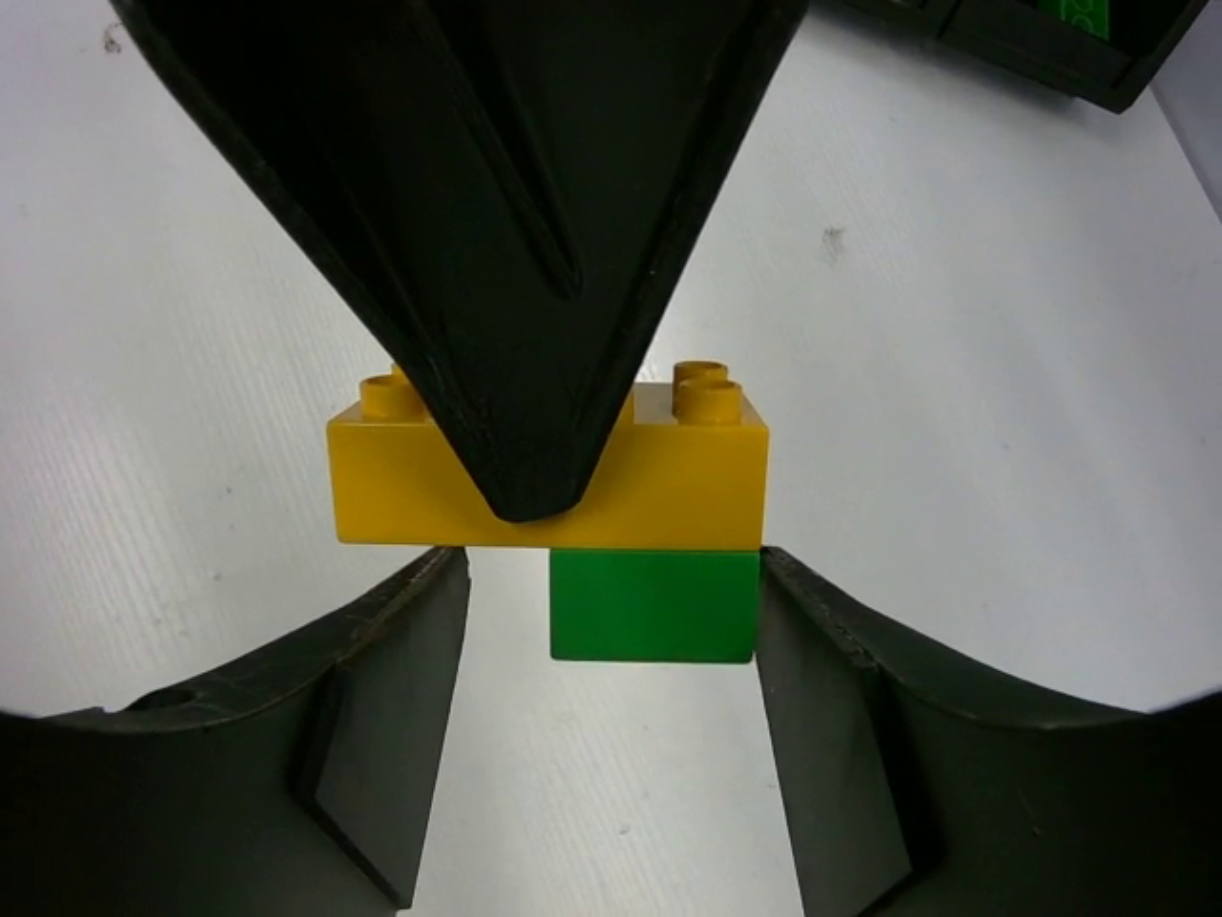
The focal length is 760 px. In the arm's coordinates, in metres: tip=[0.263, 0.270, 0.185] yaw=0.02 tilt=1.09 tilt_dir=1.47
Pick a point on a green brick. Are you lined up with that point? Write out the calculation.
Green brick: at (625, 606)
Where the gripper would land if lowered straight down: (604, 560)
Error right in the image ≈ -0.004 m
Error up in the image ≈ -0.010 m
Image right, in the arm's axes = (cos(yaw), sin(yaw)) = (cos(0.02), sin(0.02)) = (1.000, 0.020)
Image up, in the arm's axes = (-sin(yaw), cos(yaw)) = (-0.020, 1.000)
Move = error right * image right + error up * image up = -0.004 * (1.000, 0.020) + (-0.010) * (-0.020, 1.000) = (-0.004, -0.010) m
Target = tip + move = (0.263, 0.270) + (-0.004, -0.010) = (0.259, 0.260) m
Distance to move = sqrt((-0.004)^2 + (-0.010)^2) = 0.011 m
Lined up (within 0.02 m)? 0.011 < 0.02, so yes
